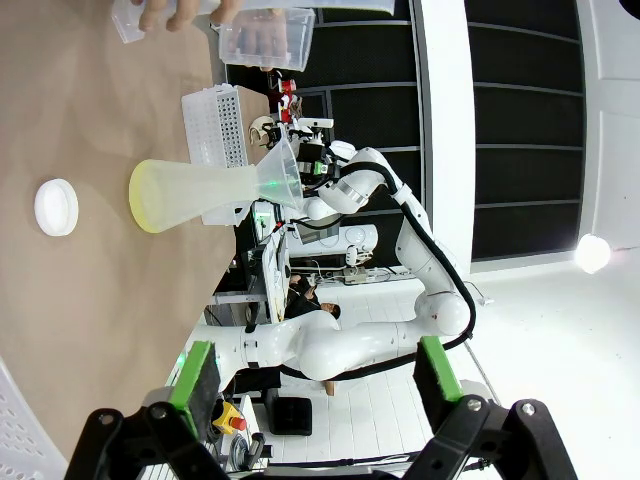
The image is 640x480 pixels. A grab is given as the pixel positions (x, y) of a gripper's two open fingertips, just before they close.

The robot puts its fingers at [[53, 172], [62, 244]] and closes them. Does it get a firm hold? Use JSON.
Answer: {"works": true}

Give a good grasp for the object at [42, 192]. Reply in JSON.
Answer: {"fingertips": [[50, 169], [61, 247]]}

